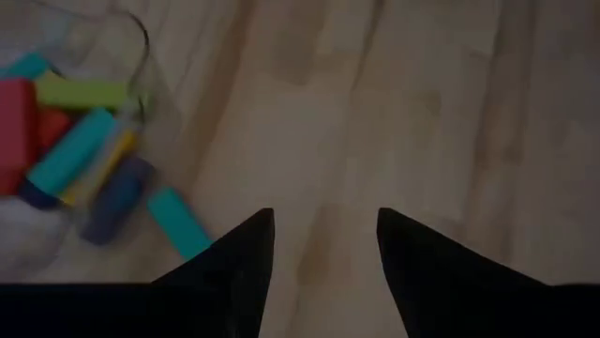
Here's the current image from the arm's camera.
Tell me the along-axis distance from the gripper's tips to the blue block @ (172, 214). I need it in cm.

12.5 cm

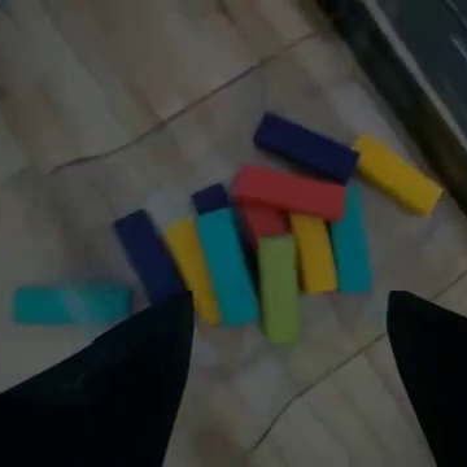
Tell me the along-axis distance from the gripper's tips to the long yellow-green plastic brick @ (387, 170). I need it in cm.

20.7 cm

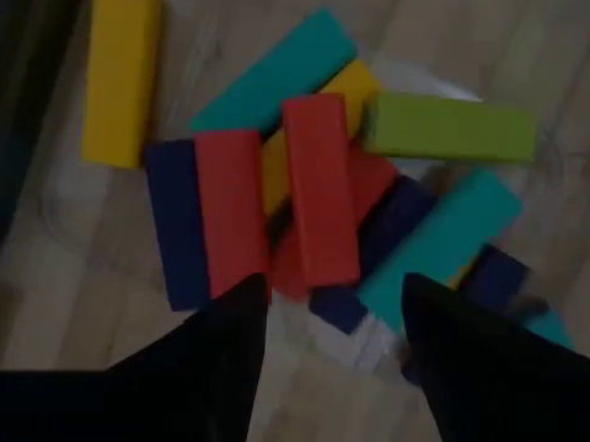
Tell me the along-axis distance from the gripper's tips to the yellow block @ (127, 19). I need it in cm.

7.9 cm

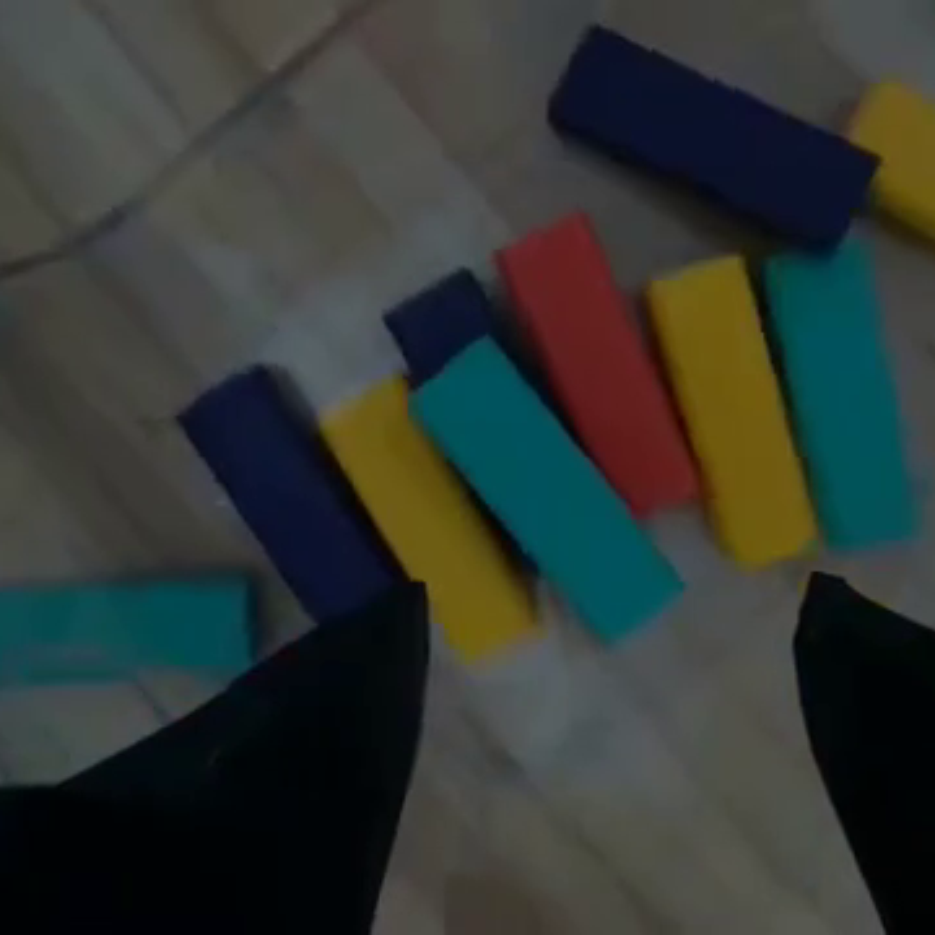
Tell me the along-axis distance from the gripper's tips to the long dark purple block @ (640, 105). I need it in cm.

11.4 cm

